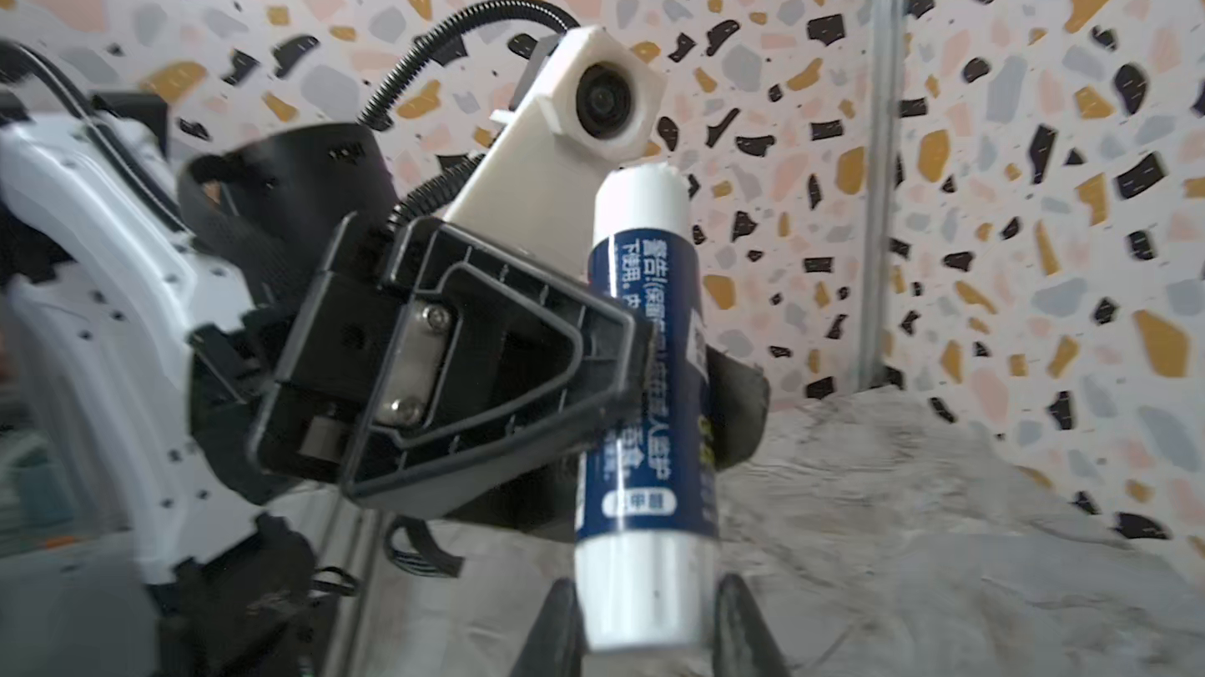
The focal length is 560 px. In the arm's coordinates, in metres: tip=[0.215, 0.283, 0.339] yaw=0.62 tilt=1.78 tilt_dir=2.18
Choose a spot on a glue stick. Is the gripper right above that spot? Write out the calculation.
Glue stick: at (678, 415)
Where the gripper would land: (641, 604)
Error right in the picture ≈ 0.007 m
Error up in the picture ≈ 0.012 m
Picture right, in the arm's axes = (cos(yaw), sin(yaw)) = (cos(0.62), sin(0.62)) = (0.814, 0.581)
Picture up, in the arm's axes = (-sin(yaw), cos(yaw)) = (-0.581, 0.814)
Move = error right × picture right + error up × picture up = 0.007 × (0.814, 0.581) + 0.012 × (-0.581, 0.814) = (-0.001, 0.014) m
Goal = tip + move = (0.215, 0.283) + (-0.001, 0.014) = (0.214, 0.297) m
Length of the move = √((-0.001)² + 0.014²) = 0.014 m
Lined up (within 0.02 m)? 0.014 < 0.02, so yes
